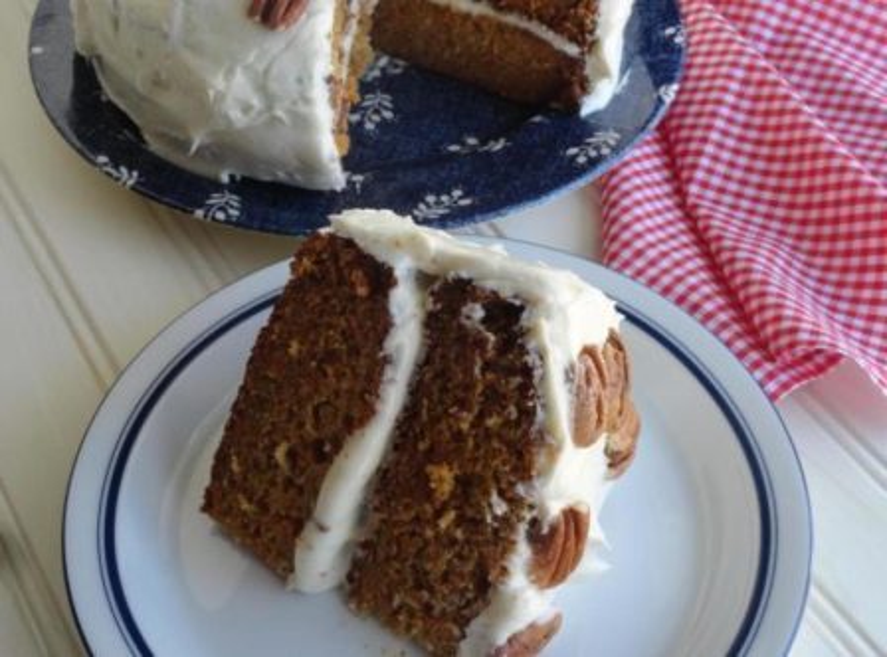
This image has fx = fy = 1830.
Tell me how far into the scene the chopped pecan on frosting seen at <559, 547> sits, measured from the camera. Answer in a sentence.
In this image, the depth of the chopped pecan on frosting seen at <559, 547> is roughly 18.5in.
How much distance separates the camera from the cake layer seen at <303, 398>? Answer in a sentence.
In camera coordinates, the cake layer seen at <303, 398> has a depth of 19.6in.
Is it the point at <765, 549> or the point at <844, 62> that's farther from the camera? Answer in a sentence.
Depth comparison of the point at <765, 549> and the point at <844, 62>: the farther is the point at <844, 62>.
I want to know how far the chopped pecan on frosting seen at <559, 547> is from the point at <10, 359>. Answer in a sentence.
distance from the chopped pecan on frosting seen at <559, 547> to the point at <10, 359> is roughly 8.3in
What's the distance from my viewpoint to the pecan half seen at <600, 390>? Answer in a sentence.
The photo places the pecan half seen at <600, 390> at a depth of 18.7in.
